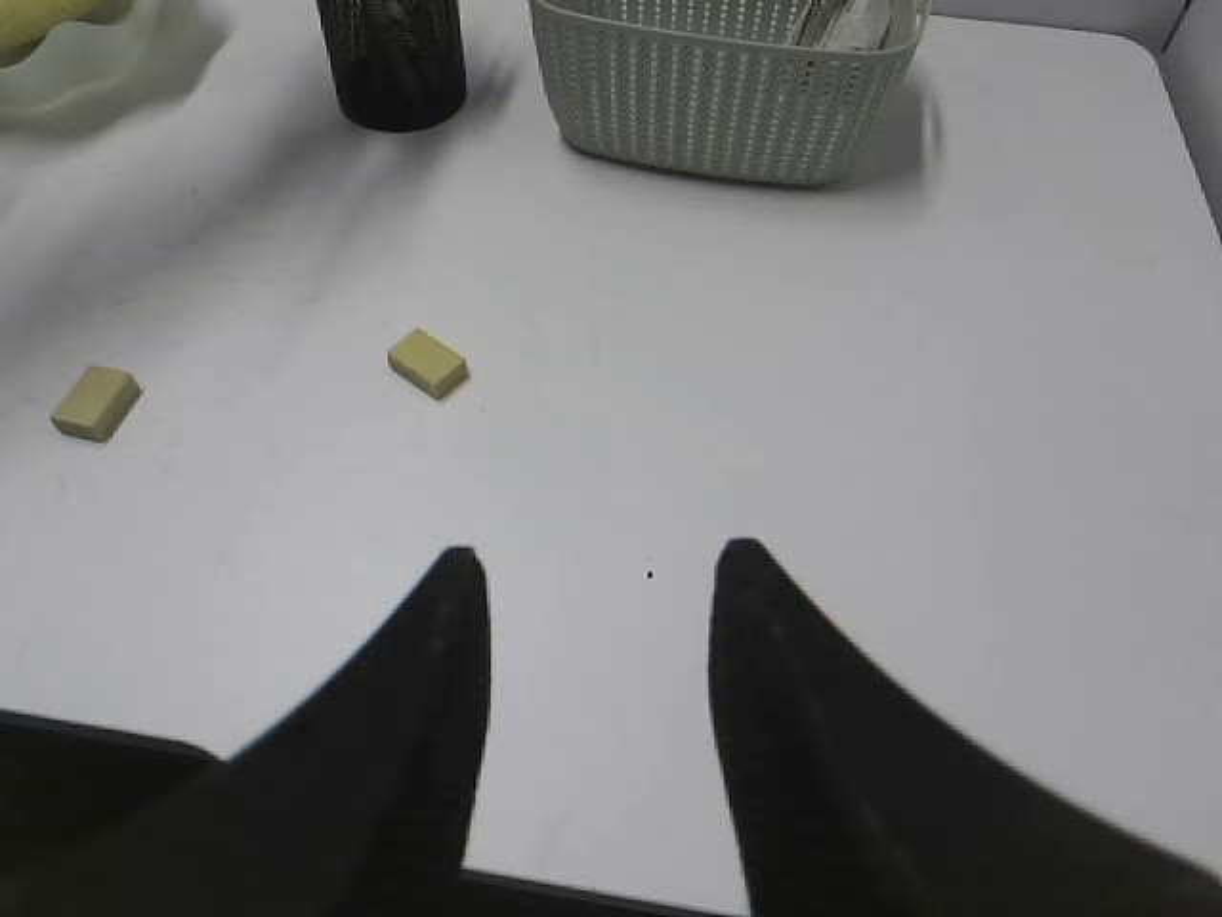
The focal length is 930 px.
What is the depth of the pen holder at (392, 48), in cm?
51.0
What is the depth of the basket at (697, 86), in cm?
47.2
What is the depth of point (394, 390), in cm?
41.7
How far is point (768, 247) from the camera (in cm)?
47.9
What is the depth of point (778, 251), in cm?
47.7
